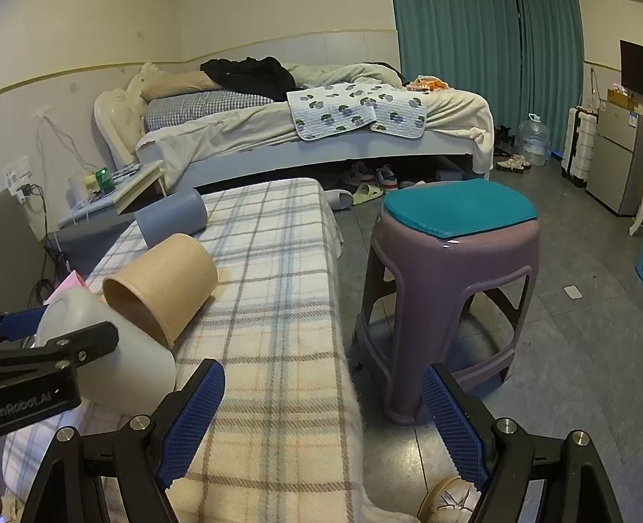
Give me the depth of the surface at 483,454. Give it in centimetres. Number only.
5.6
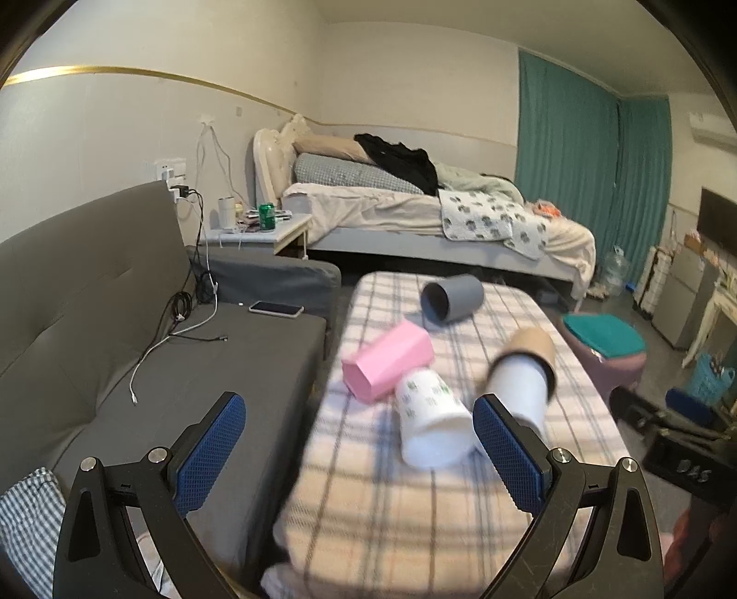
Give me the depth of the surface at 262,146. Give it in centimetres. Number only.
129.0
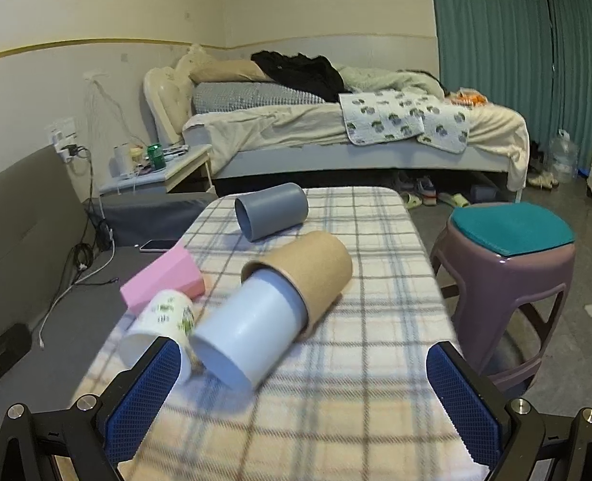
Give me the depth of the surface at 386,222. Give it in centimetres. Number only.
46.6
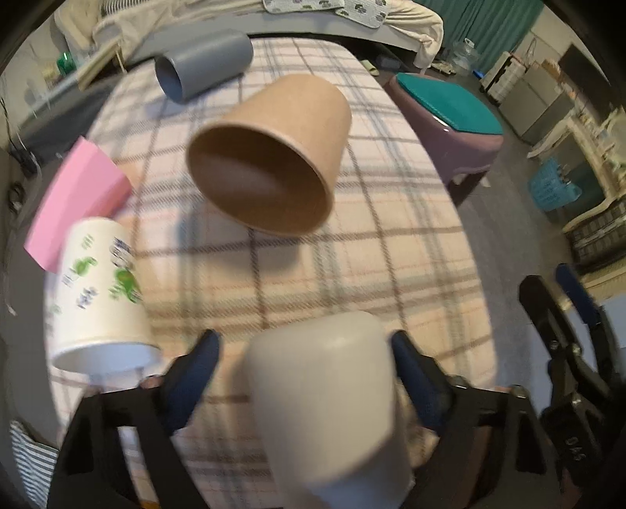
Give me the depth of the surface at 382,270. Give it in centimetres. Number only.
16.4
